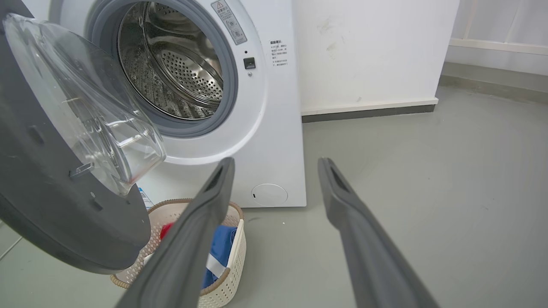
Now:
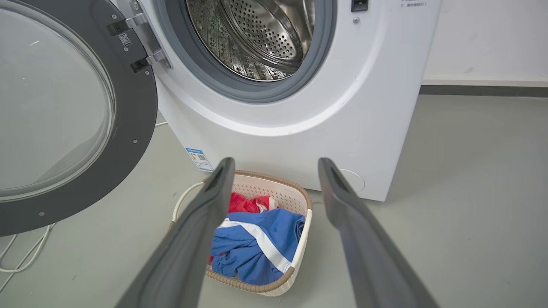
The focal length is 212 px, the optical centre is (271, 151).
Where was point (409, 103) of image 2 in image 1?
[298, 126]
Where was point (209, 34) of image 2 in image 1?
[143, 82]
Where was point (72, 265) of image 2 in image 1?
out of view
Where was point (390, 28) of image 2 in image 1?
[271, 79]
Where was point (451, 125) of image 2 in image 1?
[353, 141]
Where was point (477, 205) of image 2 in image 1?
[374, 198]
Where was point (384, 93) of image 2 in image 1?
[280, 121]
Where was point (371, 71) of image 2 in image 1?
[267, 107]
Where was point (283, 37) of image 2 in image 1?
[212, 83]
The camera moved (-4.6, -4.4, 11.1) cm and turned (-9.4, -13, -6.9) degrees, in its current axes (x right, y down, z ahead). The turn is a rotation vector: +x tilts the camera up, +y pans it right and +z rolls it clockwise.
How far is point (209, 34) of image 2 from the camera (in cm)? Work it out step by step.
Same point in image 1: (143, 82)
Lens distortion: small
Corrected for the turn = (143, 82) rotated by (9.4, 13, 6.9) degrees = (206, 38)
Shift in y = 38 − 34 = 4 px, too small to triangulate
Depth by eye ≈ 64.6 cm
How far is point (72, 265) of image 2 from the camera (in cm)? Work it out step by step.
Same point in image 1: out of view, so can't triangulate
Depth by eye ≈ 62.7 cm
